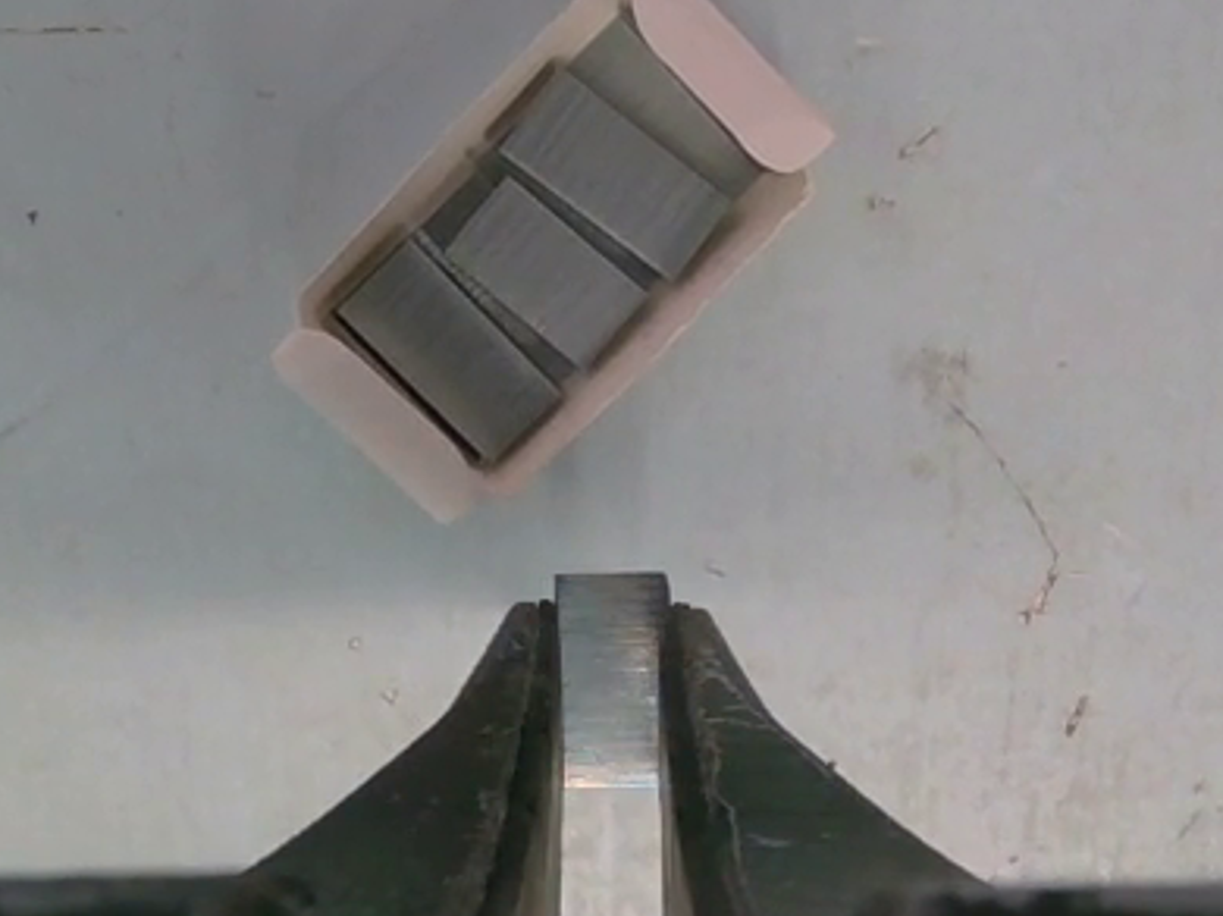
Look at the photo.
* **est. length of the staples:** 22 mm
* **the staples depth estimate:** 166 mm
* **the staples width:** 13 mm
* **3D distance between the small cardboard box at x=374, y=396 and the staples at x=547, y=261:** 27 mm
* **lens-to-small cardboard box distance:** 161 mm
